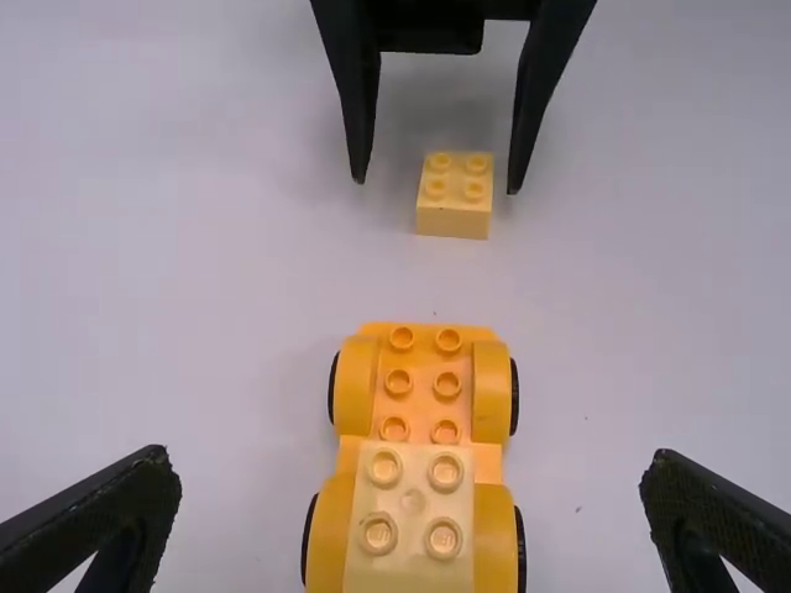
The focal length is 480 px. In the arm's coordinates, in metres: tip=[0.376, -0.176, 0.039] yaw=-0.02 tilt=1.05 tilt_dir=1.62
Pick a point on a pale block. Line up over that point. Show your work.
Pale block: pixel (410, 525)
Going straight down, the gripper lands at: (424, 509)
Offset right in the image: about -0.003 m
Offset up in the image: about -0.004 m
Image right, in the arm's axes = (cos(yaw), sin(yaw)) = (cos(-0.02), sin(-0.02)) = (1.000, -0.020)
Image up, in the arm's axes = (-sin(yaw), cos(yaw)) = (0.020, 1.000)
Move = offset right * image right + offset up * image up = -0.003 * (1.000, -0.020) + (-0.004) * (0.020, 1.000) = (-0.003, -0.004) m
Goal = tip + move = (0.376, -0.176) + (-0.003, -0.004) = (0.373, -0.180) m
Distance to move = sqrt((-0.003)^2 + (-0.004)^2) = 0.005 m
Lined up already (within 0.02 m)? 0.005 < 0.02, so yes
